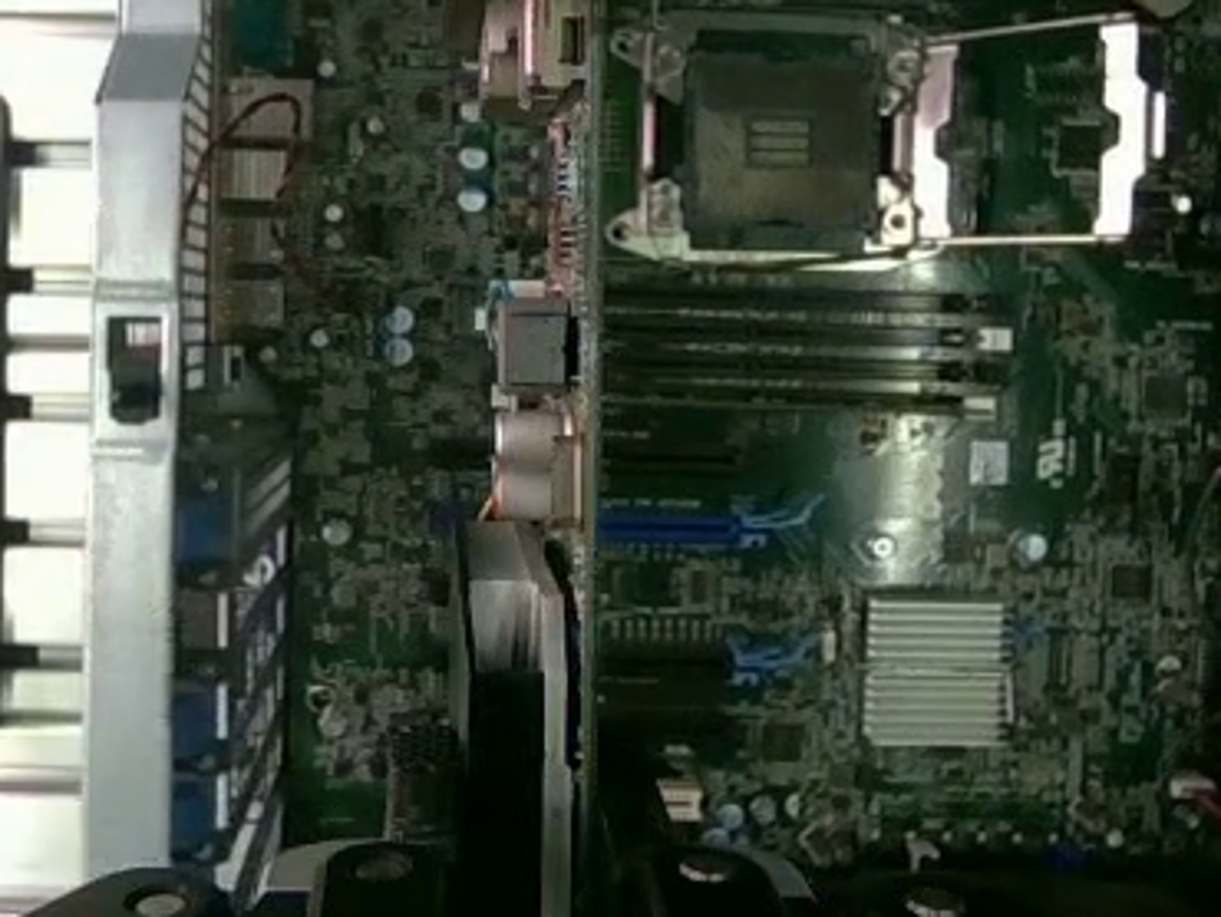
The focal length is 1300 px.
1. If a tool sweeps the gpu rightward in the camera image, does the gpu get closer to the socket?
yes
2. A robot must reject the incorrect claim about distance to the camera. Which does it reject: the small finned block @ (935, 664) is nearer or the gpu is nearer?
the small finned block is nearer
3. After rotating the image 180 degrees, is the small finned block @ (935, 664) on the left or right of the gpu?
left
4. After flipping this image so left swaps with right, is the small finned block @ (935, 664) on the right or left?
left
